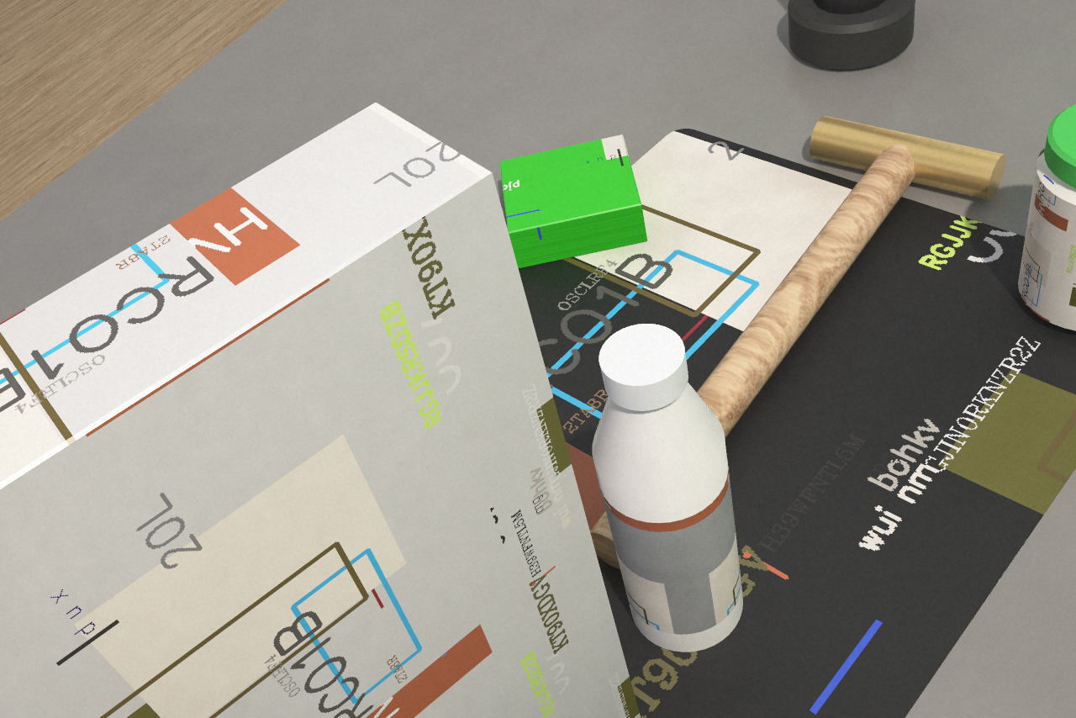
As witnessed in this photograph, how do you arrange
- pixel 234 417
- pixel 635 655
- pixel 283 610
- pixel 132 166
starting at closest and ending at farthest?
pixel 234 417 → pixel 283 610 → pixel 635 655 → pixel 132 166

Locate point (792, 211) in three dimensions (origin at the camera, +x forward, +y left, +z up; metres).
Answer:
(0.667, -0.154, 0.089)

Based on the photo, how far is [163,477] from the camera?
0.245 metres

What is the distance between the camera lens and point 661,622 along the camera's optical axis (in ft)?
1.527

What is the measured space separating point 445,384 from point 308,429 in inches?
1.58

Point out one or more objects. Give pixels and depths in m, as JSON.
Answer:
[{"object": "bottle", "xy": [667, 493], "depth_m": 0.399}, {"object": "box", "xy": [572, 202], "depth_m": 0.667}]

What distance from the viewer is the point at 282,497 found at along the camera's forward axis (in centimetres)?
27.1

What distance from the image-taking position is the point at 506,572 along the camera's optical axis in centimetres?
34.8

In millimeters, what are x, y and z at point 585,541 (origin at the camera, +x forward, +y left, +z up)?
(369, -16, -61)

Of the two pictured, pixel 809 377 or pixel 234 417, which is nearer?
pixel 234 417

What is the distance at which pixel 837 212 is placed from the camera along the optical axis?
624 millimetres

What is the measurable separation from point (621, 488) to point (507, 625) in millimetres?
71

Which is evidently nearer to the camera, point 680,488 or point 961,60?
point 680,488

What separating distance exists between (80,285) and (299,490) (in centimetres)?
7.2

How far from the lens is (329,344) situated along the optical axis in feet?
0.844

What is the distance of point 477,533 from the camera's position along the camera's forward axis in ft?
1.078

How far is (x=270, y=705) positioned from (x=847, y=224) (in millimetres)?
428

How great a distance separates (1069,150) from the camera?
0.502 m
